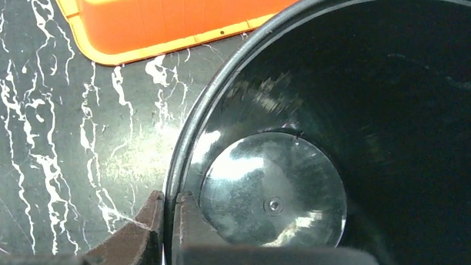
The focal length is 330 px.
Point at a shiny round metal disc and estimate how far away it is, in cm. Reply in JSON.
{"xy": [272, 196], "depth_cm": 25.4}
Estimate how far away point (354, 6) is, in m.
0.160
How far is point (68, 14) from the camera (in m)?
0.439
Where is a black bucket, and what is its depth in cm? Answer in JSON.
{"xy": [372, 74], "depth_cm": 21.5}
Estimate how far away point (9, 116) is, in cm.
43.1
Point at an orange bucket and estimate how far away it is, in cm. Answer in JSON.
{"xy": [141, 14], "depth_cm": 37.8}
